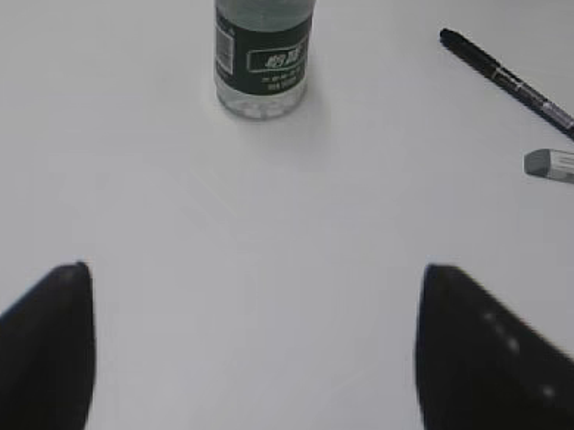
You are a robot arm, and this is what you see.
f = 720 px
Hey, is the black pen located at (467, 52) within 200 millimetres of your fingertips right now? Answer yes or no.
No.

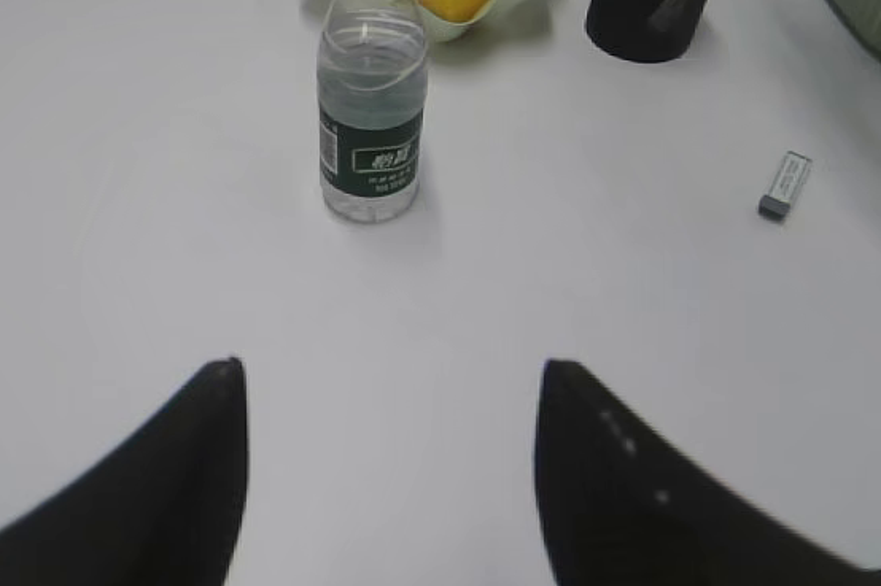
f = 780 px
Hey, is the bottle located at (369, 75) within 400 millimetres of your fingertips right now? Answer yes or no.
Yes.

